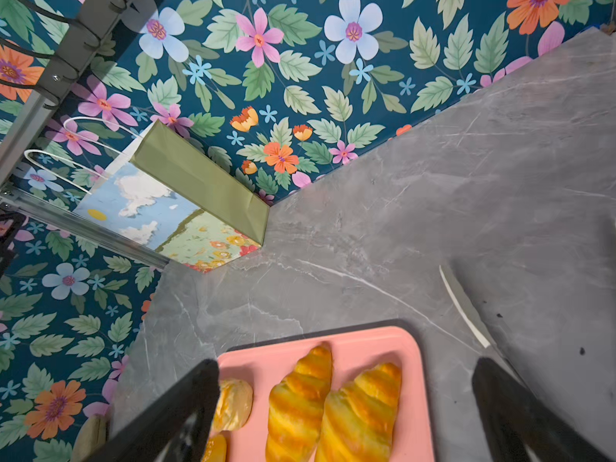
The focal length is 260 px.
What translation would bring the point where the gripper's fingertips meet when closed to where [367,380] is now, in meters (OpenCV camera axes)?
(0.052, 0.100, 0.178)

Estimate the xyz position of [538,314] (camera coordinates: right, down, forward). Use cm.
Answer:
(22.4, 7.6, 22.6)

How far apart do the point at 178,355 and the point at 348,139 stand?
0.560 m

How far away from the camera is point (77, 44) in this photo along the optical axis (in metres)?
0.412

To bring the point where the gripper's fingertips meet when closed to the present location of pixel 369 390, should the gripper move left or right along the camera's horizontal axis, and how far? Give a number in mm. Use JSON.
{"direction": "right", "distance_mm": 52}

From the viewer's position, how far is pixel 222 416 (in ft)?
1.240

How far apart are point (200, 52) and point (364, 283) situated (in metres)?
0.431

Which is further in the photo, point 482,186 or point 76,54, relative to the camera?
point 76,54

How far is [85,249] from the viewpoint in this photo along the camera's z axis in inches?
32.55

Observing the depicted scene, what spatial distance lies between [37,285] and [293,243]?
0.666m

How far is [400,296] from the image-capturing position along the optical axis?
0.328 m

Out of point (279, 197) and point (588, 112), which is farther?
point (279, 197)

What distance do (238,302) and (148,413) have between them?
503mm

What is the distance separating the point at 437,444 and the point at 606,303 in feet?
0.636

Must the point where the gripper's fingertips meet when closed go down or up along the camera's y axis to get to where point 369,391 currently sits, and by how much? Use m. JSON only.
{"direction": "down", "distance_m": 0.107}

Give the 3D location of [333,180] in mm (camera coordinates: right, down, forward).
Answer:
(58, -101, 544)

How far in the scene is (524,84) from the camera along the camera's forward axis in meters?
0.345

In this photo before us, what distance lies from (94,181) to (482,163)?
2.697 ft

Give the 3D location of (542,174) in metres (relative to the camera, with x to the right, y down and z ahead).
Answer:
(0.283, -0.064, 0.275)

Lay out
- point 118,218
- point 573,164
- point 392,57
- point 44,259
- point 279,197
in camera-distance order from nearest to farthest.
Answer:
point 573,164
point 392,57
point 118,218
point 279,197
point 44,259

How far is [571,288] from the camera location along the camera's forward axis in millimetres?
216

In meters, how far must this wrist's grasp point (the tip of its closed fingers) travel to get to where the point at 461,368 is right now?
0.228

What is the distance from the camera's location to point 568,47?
32.4cm

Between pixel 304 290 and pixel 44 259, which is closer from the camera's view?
pixel 304 290

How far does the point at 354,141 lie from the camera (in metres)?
0.528

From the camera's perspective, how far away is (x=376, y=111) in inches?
18.68

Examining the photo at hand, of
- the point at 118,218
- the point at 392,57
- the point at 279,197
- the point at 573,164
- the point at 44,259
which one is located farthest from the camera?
the point at 44,259
